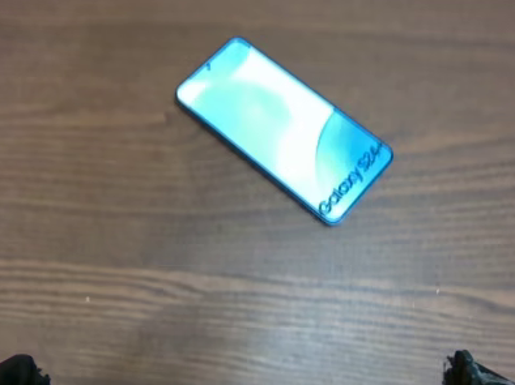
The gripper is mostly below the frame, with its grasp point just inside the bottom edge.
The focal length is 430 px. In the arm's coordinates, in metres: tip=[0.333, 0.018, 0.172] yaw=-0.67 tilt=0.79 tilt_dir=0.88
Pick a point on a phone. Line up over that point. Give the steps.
Phone: pixel (306, 144)
Spot straight below the gripper: (240, 377)
Offset right in the image ≈ 0.047 m
Offset up in the image ≈ 0.162 m
Image right, in the arm's axes = (cos(yaw), sin(yaw)) = (cos(-0.67), sin(-0.67)) = (0.784, -0.621)
Image up, in the arm's axes = (-sin(yaw), cos(yaw)) = (0.621, 0.784)
Move = offset right * image right + offset up * image up = 0.047 * (0.784, -0.621) + 0.162 * (0.621, 0.784) = (0.137, 0.098) m
Target = tip + move = (0.333, 0.018) + (0.137, 0.098) = (0.470, 0.116) m
Length of the move = sqrt(0.137^2 + 0.098^2) = 0.168 m
Lined up before moving (within 0.02 m)? 0.168 >= 0.02, so no
